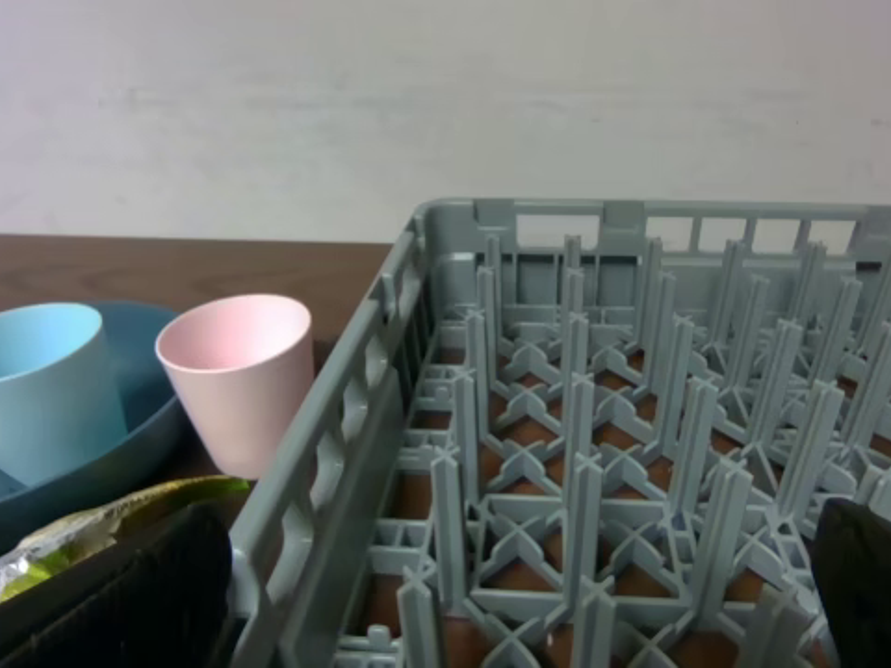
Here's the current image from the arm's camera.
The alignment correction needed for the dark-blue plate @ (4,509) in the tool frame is 22.0 centimetres left and 10.7 centimetres down.
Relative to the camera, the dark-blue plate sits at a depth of 25.9 centimetres.
